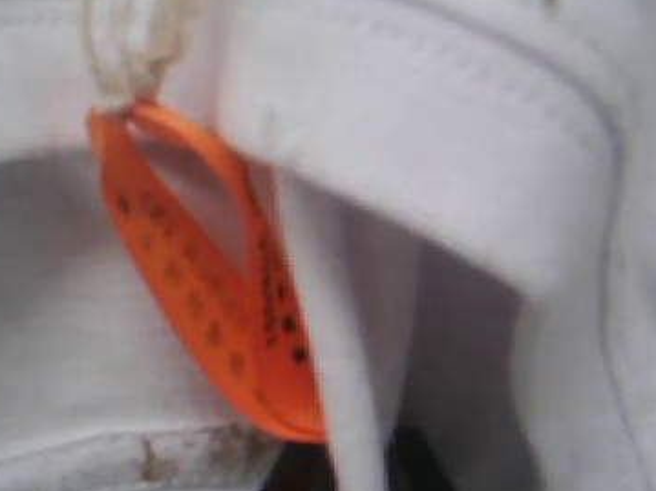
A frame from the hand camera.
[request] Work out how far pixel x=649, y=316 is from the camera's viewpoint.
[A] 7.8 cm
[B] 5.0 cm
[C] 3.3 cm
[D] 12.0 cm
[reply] [D] 12.0 cm
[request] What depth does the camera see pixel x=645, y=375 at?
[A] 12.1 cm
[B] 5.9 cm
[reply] [A] 12.1 cm
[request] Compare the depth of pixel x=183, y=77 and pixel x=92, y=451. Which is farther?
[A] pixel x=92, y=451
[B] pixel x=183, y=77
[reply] [A] pixel x=92, y=451
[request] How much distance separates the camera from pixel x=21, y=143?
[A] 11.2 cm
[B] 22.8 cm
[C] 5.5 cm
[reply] [A] 11.2 cm
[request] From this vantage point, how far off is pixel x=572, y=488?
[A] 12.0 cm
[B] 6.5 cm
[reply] [A] 12.0 cm
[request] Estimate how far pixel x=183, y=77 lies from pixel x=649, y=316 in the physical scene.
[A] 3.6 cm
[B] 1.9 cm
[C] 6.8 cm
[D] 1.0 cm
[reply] [C] 6.8 cm
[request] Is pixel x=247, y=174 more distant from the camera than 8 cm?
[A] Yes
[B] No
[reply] [A] Yes
